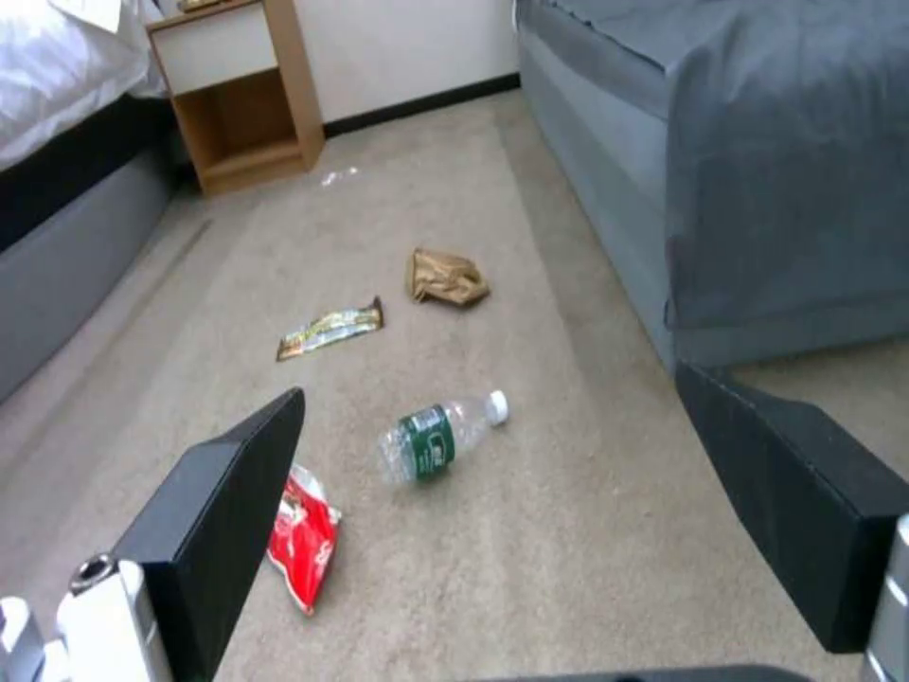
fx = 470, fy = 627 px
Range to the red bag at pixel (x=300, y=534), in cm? 52.4 cm, roughly.
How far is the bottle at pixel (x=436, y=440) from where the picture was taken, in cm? Depth: 56.6 cm.
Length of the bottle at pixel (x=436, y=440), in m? I'd put the bottle at pixel (x=436, y=440) at 0.179 m.
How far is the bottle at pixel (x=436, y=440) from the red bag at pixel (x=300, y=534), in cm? 17.3 cm or so.
